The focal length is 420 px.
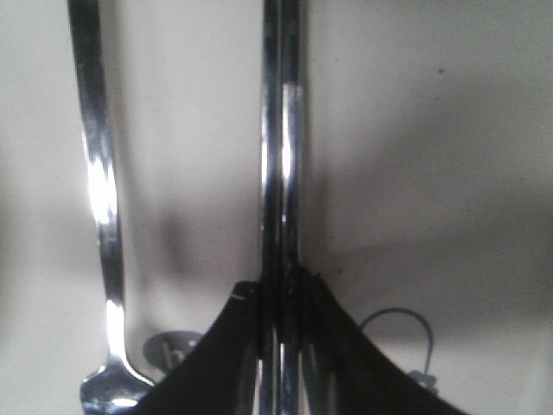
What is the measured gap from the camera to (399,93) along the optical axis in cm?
10.6

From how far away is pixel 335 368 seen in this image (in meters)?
0.074

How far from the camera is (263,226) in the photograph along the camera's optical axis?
0.382ft

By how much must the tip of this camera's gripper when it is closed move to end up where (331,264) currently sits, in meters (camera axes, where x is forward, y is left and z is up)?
(0.006, -0.014, 0.013)

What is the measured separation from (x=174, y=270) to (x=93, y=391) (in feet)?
0.130

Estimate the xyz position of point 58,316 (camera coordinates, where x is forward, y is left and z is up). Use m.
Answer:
(0.131, 0.066, -0.036)

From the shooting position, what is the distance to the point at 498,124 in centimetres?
10.7

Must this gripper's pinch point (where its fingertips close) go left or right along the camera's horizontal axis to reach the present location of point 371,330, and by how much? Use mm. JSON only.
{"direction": "right", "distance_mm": 26}

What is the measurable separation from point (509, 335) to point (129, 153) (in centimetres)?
12.1

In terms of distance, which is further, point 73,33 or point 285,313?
point 285,313

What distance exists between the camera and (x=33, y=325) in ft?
0.434

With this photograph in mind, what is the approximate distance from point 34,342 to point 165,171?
72 mm

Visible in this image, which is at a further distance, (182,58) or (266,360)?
(266,360)

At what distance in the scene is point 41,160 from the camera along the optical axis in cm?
11.5

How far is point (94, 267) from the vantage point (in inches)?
4.91

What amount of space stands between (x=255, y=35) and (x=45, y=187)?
70 millimetres

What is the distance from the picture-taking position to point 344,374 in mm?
72

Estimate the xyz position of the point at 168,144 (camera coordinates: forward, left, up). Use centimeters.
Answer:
(11.2, 2.8, 1.4)

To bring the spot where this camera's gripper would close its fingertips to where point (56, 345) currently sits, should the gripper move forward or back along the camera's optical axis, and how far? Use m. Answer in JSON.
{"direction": "forward", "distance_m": 0.018}

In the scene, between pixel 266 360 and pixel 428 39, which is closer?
pixel 428 39

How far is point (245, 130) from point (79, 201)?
0.051m

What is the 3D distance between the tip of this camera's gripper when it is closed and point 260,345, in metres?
0.017

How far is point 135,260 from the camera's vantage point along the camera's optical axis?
12.4 cm

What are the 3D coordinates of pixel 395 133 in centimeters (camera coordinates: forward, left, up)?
(10.9, -3.1, 1.6)

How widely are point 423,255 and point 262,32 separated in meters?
0.074
